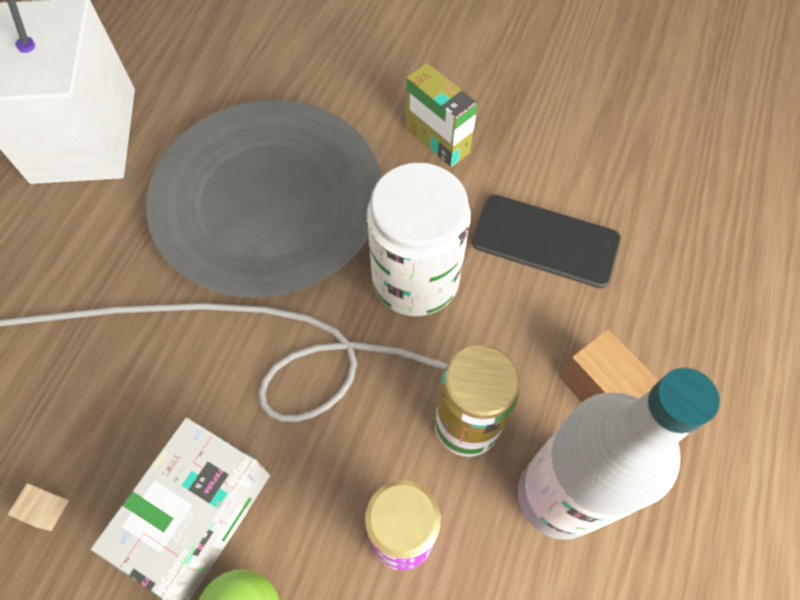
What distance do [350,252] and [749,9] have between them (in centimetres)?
62.4

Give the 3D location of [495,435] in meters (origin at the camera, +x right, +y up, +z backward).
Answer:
(0.081, -0.115, -0.569)

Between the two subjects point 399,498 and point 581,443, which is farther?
point 399,498

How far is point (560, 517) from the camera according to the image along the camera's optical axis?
51.3 centimetres

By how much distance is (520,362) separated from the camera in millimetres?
662

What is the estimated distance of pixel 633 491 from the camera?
1.347 feet

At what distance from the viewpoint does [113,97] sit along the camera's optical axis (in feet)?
2.425

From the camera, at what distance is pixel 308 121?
0.772 metres

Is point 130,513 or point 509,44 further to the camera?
point 509,44

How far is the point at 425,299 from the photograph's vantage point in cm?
64.3

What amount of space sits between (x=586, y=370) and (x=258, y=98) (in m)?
0.498

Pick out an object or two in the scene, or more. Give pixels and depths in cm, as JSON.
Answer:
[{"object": "jar", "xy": [417, 237], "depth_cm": 55.5}, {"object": "box", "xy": [439, 114], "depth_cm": 70.6}]

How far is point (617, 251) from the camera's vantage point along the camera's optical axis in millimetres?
707

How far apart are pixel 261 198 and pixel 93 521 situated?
36.0cm

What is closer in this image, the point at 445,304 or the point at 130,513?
the point at 130,513

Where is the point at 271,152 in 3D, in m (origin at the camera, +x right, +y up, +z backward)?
(-0.147, 0.168, -0.766)

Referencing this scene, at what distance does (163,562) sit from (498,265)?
0.418 m

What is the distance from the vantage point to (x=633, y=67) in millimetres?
825
